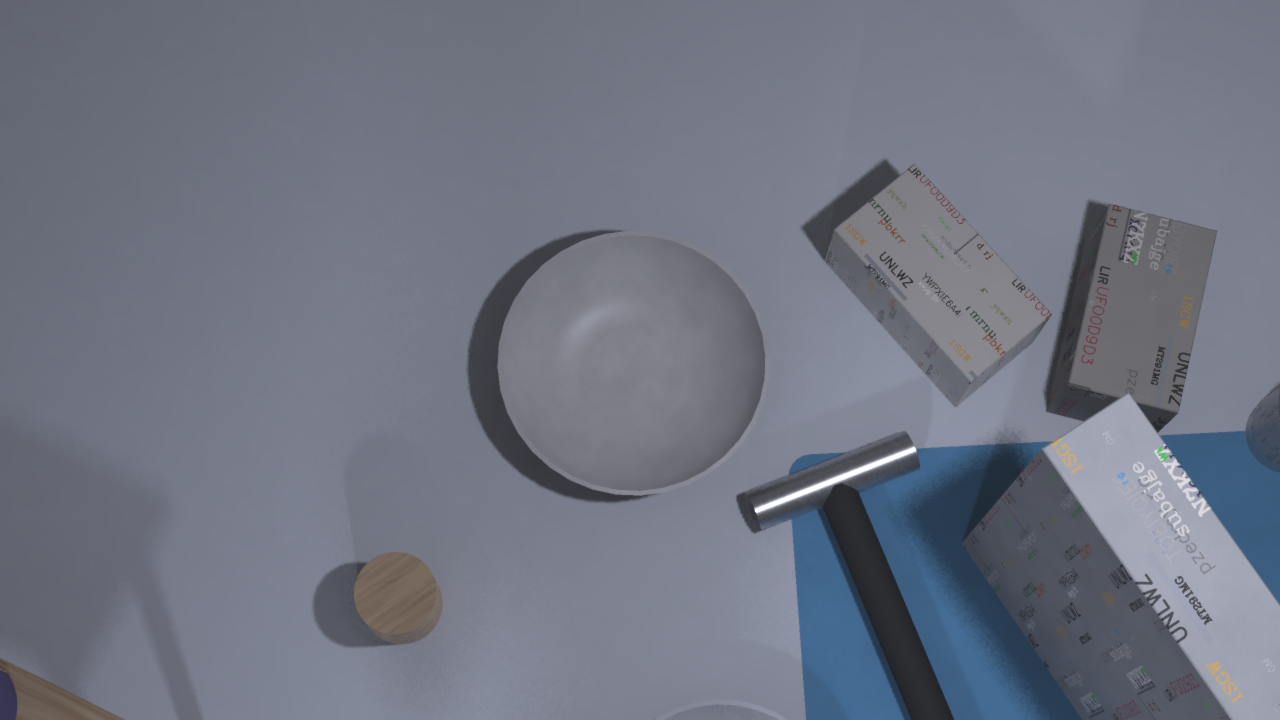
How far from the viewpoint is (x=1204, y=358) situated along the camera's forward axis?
1.54 m

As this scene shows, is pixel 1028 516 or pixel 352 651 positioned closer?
pixel 1028 516

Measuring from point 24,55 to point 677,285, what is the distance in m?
0.47

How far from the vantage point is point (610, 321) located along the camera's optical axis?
1.53 meters

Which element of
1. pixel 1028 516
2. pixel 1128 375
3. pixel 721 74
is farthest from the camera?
pixel 721 74

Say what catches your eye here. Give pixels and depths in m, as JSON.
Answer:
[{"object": "bowl", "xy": [633, 363], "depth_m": 1.529}, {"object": "cylinder", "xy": [398, 597], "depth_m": 1.445}]

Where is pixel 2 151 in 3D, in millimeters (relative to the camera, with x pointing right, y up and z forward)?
(-425, 139, 1565)

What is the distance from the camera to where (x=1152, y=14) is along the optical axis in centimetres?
159.4

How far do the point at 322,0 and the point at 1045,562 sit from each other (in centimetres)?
62.7

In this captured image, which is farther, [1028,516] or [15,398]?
[15,398]

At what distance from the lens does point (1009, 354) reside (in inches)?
58.56

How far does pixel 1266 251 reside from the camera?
5.100 feet

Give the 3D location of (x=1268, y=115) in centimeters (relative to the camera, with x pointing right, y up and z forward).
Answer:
(42.2, 16.4, 157.7)

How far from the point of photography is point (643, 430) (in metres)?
1.52

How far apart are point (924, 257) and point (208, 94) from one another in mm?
493

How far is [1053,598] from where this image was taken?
4.497 ft

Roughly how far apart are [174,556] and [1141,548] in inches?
24.81

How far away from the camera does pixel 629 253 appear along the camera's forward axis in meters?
1.52
